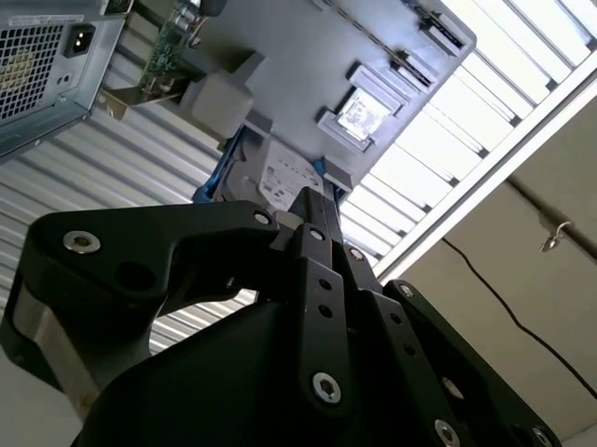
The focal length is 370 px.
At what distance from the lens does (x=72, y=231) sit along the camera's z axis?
71mm

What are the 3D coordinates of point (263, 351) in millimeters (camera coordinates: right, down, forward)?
(-7, 26, 73)

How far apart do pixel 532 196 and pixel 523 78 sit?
311 millimetres

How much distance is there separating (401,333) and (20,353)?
0.083m

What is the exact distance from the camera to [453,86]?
13.16 inches

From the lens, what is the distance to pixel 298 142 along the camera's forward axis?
35.6 centimetres

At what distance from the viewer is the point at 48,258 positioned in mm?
64

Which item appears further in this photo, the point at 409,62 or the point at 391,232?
the point at 391,232

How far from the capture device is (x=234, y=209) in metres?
0.108

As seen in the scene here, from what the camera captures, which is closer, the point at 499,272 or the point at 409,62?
the point at 409,62

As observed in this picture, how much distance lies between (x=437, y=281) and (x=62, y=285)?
1573mm

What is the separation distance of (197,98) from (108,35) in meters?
0.163

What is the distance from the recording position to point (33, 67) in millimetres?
248

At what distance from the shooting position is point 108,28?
295 millimetres

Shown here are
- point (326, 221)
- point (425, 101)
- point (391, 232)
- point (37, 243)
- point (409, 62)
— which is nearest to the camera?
point (37, 243)

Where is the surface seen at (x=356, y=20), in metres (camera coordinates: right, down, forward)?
(0.049, -0.166, 0.301)

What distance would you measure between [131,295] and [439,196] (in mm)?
378

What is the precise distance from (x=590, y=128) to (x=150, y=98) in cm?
134.5

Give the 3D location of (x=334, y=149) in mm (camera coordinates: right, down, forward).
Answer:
(36, -71, 359)

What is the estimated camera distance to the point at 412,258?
435 millimetres

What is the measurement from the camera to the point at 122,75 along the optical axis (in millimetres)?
333

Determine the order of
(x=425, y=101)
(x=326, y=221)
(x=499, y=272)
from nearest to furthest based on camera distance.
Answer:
(x=326, y=221) → (x=425, y=101) → (x=499, y=272)
